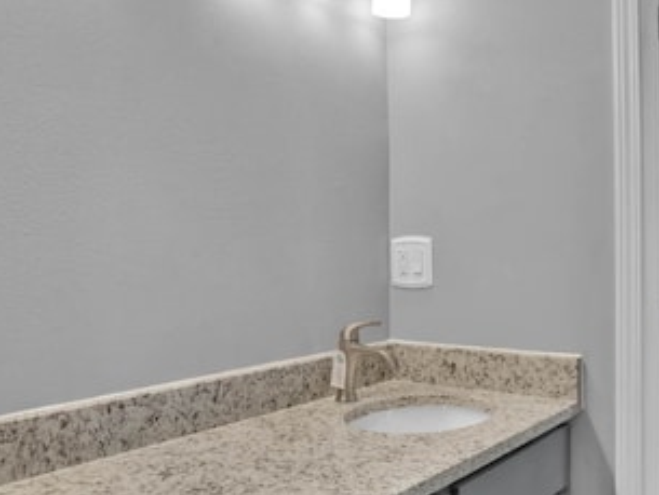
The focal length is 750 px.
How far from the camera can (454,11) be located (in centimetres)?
187

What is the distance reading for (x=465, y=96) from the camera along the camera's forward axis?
1.85 m

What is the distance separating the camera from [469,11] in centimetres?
184

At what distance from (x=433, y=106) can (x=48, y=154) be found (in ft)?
3.25

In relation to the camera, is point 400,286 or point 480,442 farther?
point 400,286

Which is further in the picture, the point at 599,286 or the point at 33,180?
the point at 599,286

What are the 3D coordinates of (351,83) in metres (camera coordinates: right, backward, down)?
(0.06, -1.90, -0.42)

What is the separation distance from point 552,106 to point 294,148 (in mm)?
610

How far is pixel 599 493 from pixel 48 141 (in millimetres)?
1349

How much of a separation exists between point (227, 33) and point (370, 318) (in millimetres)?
797

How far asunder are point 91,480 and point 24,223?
0.42 metres

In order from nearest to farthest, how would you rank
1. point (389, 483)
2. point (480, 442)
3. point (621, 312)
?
point (389, 483)
point (480, 442)
point (621, 312)

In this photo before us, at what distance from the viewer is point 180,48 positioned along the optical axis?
1.49 m

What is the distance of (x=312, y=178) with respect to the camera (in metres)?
1.79

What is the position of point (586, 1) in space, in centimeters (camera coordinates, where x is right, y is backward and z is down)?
(59, -165, -56)

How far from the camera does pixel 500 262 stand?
181 cm

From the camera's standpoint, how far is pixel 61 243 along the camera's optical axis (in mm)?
1304

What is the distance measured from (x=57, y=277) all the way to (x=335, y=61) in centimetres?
89

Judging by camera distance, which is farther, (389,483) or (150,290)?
(150,290)

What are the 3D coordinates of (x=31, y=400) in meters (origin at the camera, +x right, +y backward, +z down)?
(-0.48, -1.27, 0.25)

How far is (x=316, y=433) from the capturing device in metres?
1.47

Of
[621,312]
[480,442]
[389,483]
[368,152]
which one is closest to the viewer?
[389,483]

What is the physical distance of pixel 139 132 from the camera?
1419mm
